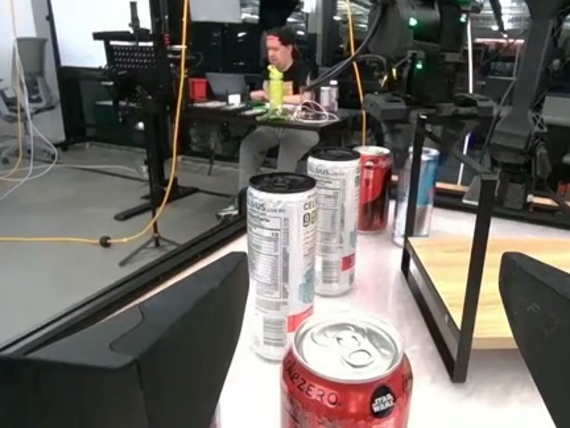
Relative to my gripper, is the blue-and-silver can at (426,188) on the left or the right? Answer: Right.
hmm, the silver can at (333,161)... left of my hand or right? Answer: Left.
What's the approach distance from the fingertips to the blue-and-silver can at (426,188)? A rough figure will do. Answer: ~15 in.
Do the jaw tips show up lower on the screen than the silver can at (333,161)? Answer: Yes.
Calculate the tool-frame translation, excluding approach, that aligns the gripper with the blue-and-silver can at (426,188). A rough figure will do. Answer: 4 in right; 4 in down.
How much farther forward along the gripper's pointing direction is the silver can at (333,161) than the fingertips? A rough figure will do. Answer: ~13 in.
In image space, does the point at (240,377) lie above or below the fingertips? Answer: Below.
